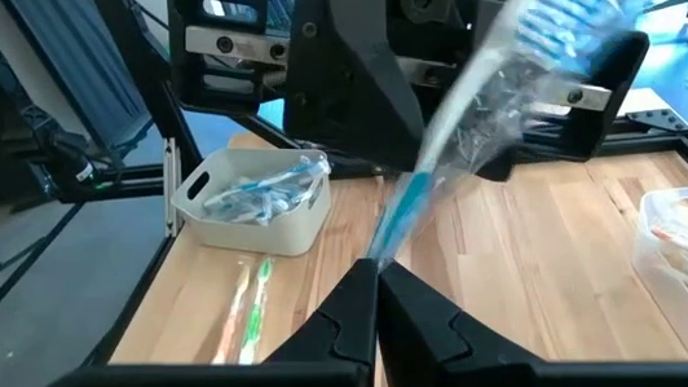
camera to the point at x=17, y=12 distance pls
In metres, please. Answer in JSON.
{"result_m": 2.161}
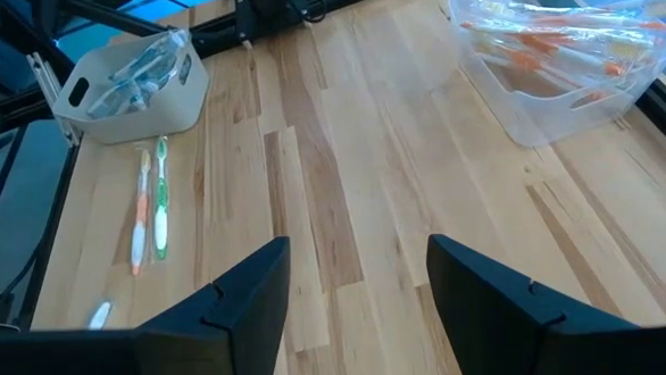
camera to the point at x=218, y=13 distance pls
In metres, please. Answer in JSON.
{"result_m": 0.688}
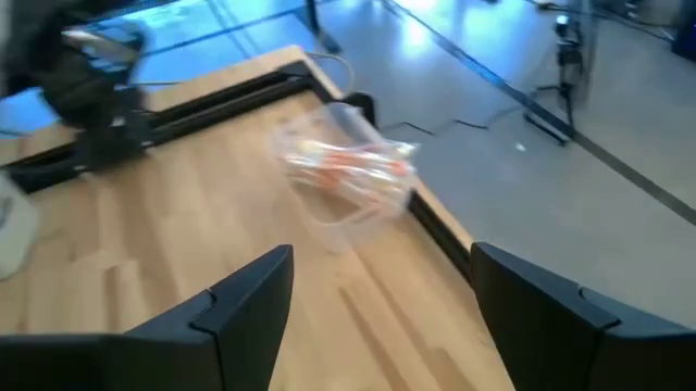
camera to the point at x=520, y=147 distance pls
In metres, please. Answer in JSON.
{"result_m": 1.729}
